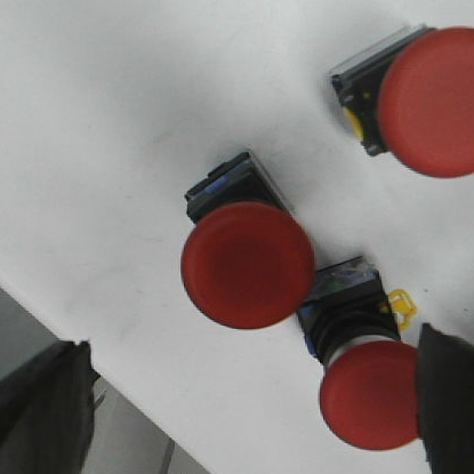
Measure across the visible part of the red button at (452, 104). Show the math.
True span ≈ 3.7 cm
Endpoints: (452, 27), (452, 176)
Span in the image = 176 - 27 = 149 px
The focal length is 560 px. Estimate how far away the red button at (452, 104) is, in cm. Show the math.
Distance = focal length · true span / span in the image = 560 · 3.7 / 149 = 13.9 cm
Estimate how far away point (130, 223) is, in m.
0.23
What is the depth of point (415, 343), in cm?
25.2
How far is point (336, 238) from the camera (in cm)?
23.5
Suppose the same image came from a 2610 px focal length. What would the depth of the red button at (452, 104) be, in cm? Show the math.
Distance = focal length · true span / span in the image = 2610 · 3.7 / 149 = 64.8 cm
